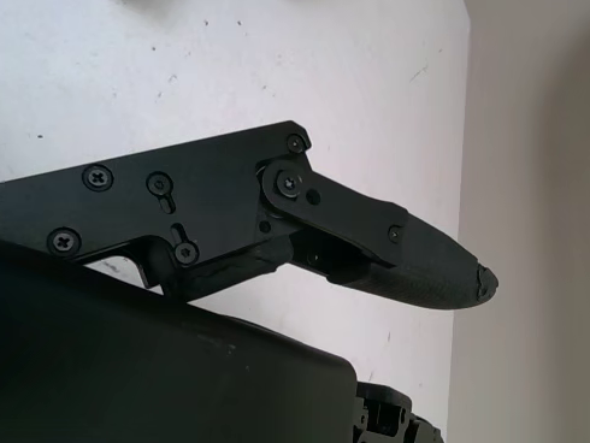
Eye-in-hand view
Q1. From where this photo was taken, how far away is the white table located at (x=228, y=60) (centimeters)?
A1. 28.2 centimeters

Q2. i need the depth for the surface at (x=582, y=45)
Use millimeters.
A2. 965 millimeters

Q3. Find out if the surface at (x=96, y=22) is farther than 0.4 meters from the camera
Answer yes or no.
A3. no

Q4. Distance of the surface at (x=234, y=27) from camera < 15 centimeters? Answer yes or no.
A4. no

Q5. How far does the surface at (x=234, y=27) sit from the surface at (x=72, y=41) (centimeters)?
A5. 11.4 centimeters

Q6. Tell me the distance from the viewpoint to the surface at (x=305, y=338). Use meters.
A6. 0.315 meters

